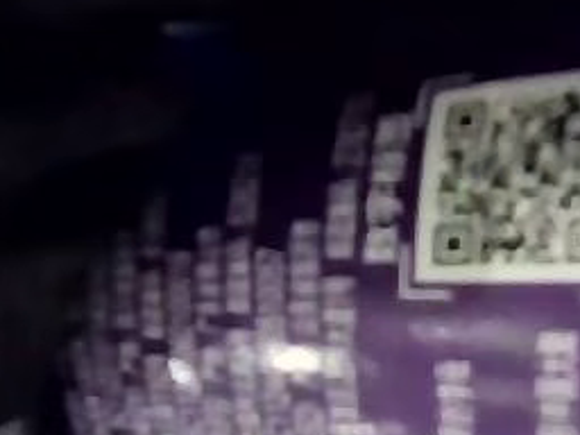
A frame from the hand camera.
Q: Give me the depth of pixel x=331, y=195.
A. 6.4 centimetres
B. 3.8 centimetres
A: A. 6.4 centimetres
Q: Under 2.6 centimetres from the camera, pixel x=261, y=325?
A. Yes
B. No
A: B. No
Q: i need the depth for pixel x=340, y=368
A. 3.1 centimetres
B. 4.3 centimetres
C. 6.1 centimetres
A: C. 6.1 centimetres
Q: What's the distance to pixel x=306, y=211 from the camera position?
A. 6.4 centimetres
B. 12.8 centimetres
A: A. 6.4 centimetres
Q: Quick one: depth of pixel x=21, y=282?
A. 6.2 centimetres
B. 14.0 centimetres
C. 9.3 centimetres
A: A. 6.2 centimetres
